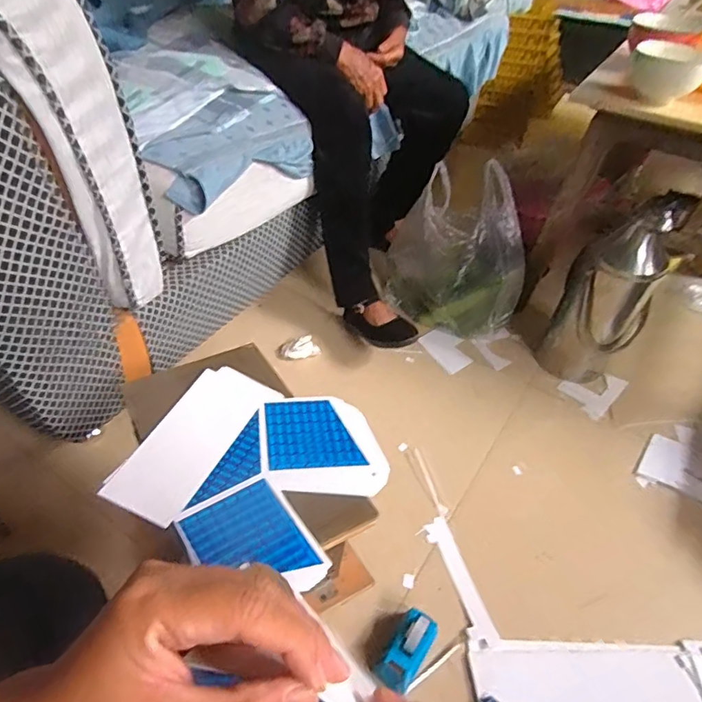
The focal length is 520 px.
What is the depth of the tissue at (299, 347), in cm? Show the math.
Edge pixels: (278, 354), (317, 344)
Real size ≈ 9.5 cm
Apparent size = √((317 − 278)² + (354 − 344)²) = 40 px
Depth = focal length × real size / apparent size = 520 × 9.5 / 40 = 123.5 cm
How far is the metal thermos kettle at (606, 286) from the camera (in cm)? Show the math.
Edge pixels: (658, 195), (578, 382)
Real size ≈ 43.1 cm
Apparent size = √((658 − 578)² + (382 − 195)²) = 203 px
Depth = focal length × real size / apparent size = 520 × 43.1 / 203 = 110.4 cm
